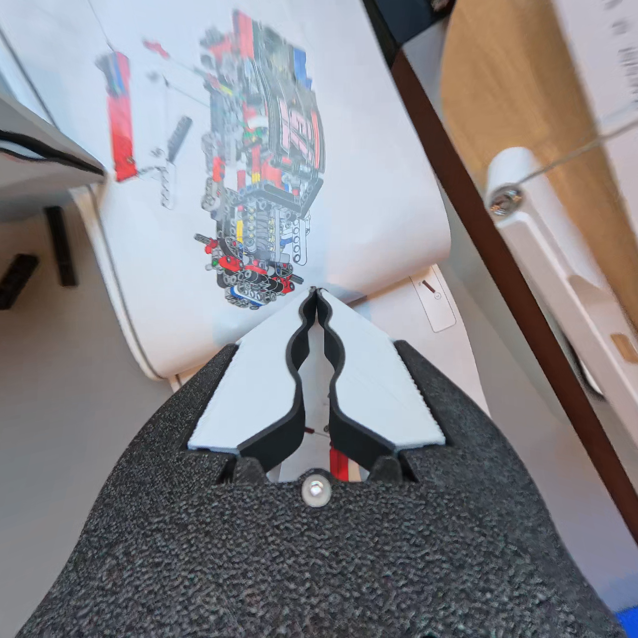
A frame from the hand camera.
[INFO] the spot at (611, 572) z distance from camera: 0.23 m
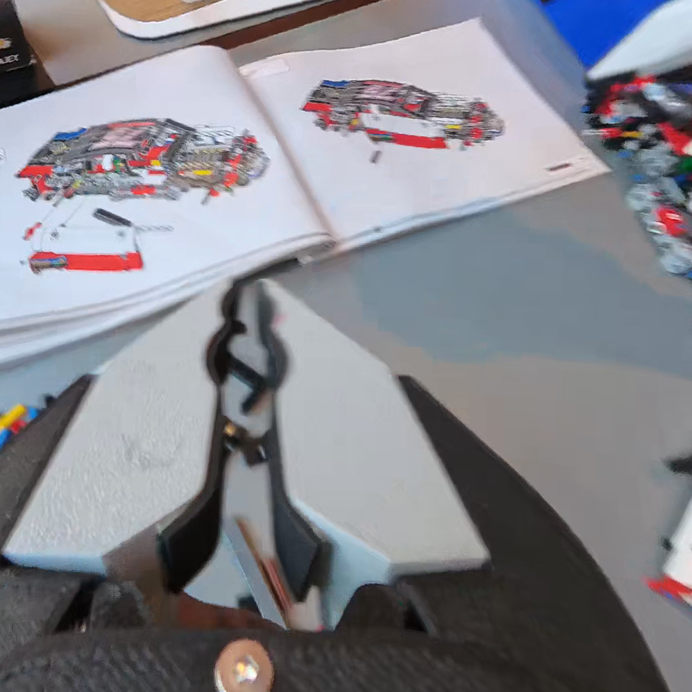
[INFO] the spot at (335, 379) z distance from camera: 0.10 m
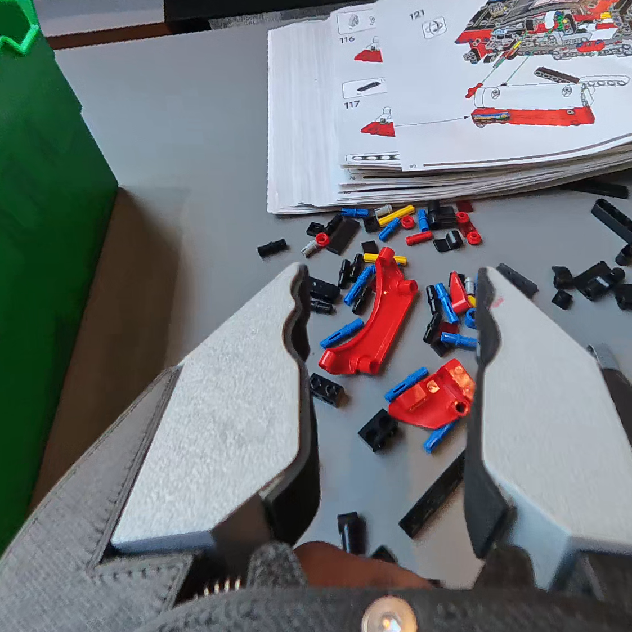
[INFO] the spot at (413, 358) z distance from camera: 0.22 m
